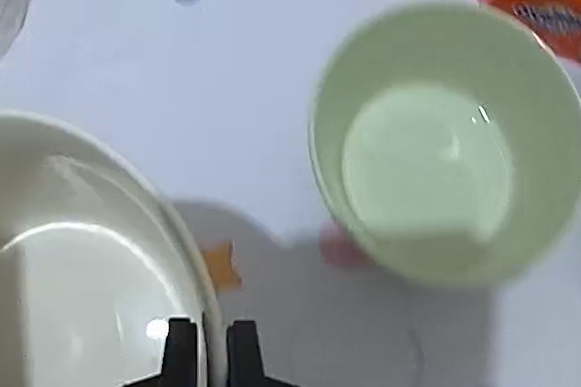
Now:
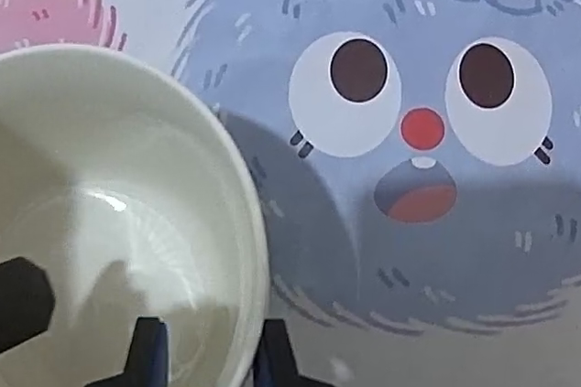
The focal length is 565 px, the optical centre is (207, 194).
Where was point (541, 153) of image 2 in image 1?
out of view
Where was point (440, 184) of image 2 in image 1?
out of view
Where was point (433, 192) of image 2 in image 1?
out of view
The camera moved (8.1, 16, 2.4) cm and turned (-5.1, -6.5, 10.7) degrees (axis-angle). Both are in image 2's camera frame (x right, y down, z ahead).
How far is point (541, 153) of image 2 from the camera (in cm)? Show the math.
Match in image 1: out of view, so can't triangulate
Depth by eye ≈ 16.4 cm
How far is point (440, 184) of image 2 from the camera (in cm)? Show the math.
Match in image 1: out of view, so can't triangulate
Depth by eye ≈ 17.4 cm
